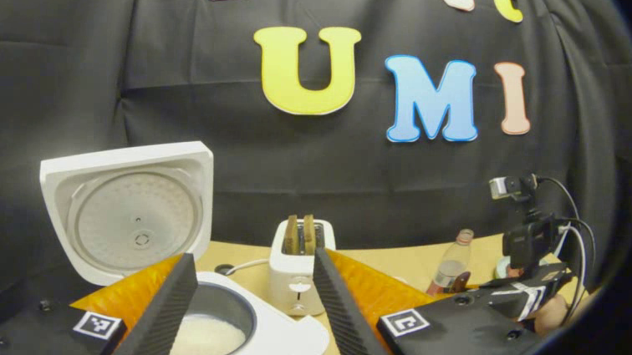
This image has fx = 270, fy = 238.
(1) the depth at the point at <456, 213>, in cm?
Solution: Close to 96.2 centimetres.
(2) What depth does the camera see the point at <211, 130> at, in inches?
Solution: Around 33.6 inches.
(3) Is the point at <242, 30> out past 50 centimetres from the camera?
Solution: yep
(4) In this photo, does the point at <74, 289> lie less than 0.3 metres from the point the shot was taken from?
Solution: nope
